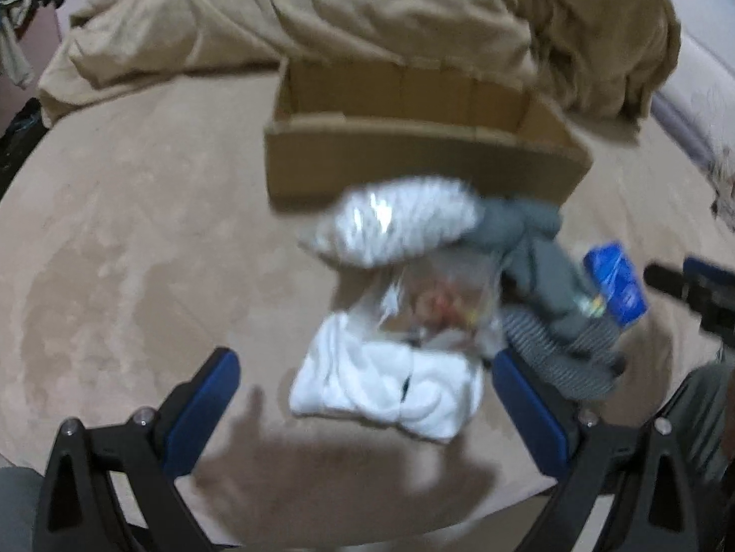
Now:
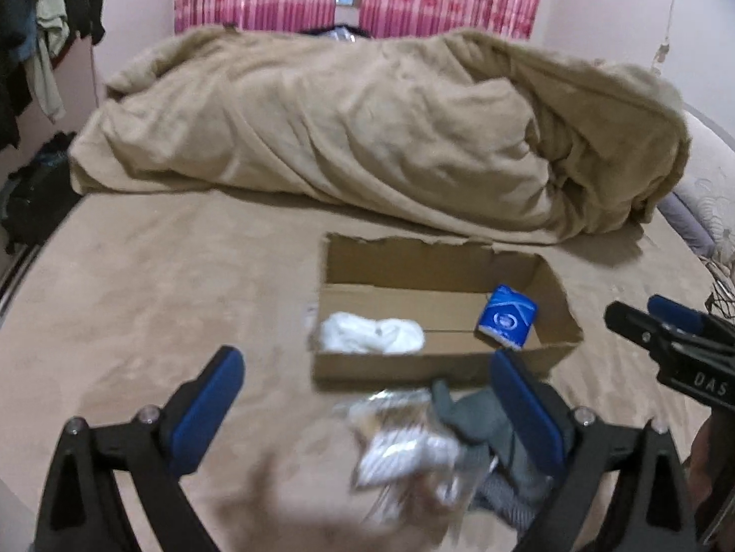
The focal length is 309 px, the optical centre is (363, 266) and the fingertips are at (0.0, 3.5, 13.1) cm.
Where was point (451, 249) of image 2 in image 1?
[428, 74]
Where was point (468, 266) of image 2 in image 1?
[451, 95]
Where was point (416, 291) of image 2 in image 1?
[394, 124]
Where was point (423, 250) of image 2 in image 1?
[397, 74]
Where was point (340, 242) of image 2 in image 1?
[301, 66]
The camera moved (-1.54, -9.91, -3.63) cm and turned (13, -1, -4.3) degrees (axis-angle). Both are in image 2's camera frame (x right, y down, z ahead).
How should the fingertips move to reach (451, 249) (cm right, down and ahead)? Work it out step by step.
Match in image 1: (428, 74)
Lens distortion: too large to triangulate
Depth: about 30.9 cm
Right of the camera: about 9.0 cm
Down from the camera: about -1.8 cm
From the fingertips = (right, down, depth) - fingertips = (9.0, -1.8, 30.9) - (0.0, 3.5, 13.1) = (9.0, -5.3, 17.8) cm
Between the fingers? no
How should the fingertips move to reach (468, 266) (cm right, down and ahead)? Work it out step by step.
Match in image 1: (451, 95)
Lens distortion: too large to triangulate
Depth: about 32.3 cm
Right of the camera: about 11.4 cm
Down from the camera: about 0.0 cm
From the fingertips = (right, down, depth) - fingertips = (11.4, 0.0, 32.3) - (0.0, 3.5, 13.1) = (11.4, -3.5, 19.2) cm
Between the fingers? no
